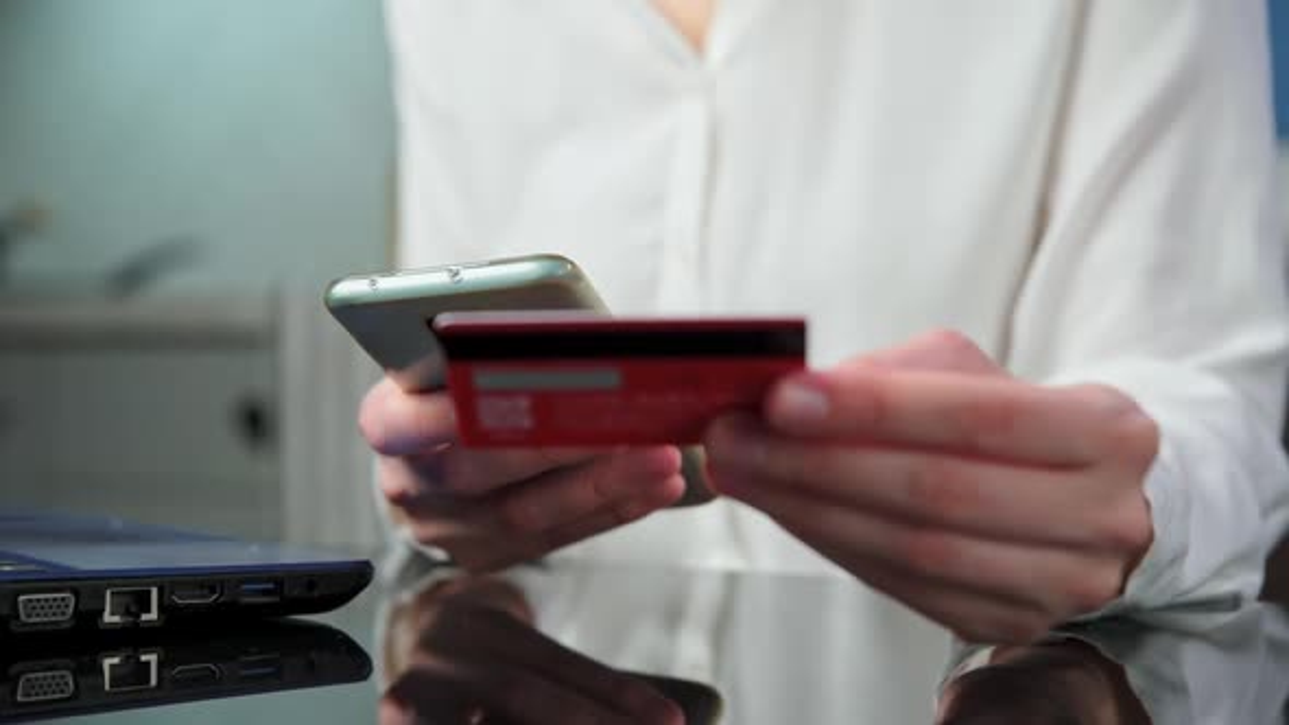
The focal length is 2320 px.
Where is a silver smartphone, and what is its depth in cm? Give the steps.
Pixel: (462, 289)
Opposite edges: (330, 284), (698, 450)
Size in the image = sqrt((698 - 330)^2 + (450 - 284)^2) = 404 px
Real size: about 10.8 cm
Distance = focal length * real size / size in the image = 2320 * 10.8 / 404 = 62.0 cm
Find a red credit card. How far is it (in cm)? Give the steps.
Pixel: (606, 374)
Opposite edges: (448, 383), (802, 365)
Size in the image = sqrt((802 - 448)^2 + (383 - 365)^2) = 354 px
Real size: about 8.1 cm
Distance = focal length * real size / size in the image = 2320 * 8.1 / 354 = 53.1 cm
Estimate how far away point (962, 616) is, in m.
0.601
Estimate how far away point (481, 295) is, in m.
0.606
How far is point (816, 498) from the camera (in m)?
0.571
